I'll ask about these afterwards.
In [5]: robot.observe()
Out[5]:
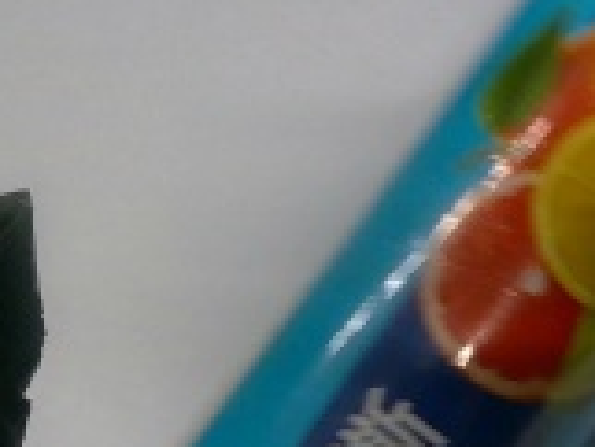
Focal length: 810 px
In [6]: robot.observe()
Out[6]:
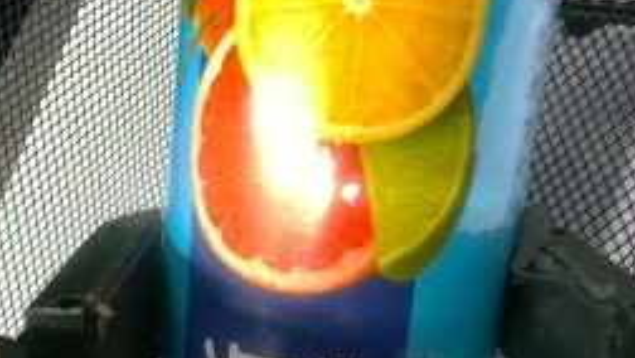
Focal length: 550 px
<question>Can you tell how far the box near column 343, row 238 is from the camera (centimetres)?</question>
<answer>6.9 centimeters.</answer>
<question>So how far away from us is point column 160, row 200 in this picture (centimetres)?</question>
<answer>22.7 centimeters.</answer>
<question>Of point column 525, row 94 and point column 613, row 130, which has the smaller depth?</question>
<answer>Point column 525, row 94.</answer>
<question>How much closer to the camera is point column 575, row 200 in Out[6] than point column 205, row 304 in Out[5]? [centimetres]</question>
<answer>4.5 centimeters.</answer>
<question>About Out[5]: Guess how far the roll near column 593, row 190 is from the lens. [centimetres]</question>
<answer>12.8 centimeters.</answer>
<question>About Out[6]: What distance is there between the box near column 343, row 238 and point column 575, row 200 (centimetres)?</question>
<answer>13.0 centimeters.</answer>
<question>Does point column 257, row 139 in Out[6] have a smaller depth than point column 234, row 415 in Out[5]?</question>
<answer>Yes.</answer>
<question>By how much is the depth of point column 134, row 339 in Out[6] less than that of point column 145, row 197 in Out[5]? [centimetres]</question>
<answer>16.6 centimeters.</answer>
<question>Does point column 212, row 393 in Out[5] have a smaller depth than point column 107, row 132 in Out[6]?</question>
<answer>Yes.</answer>
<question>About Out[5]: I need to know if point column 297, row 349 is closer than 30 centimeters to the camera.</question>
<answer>Yes.</answer>
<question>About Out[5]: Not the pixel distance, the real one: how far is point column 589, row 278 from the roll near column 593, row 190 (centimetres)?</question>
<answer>1.4 centimeters.</answer>
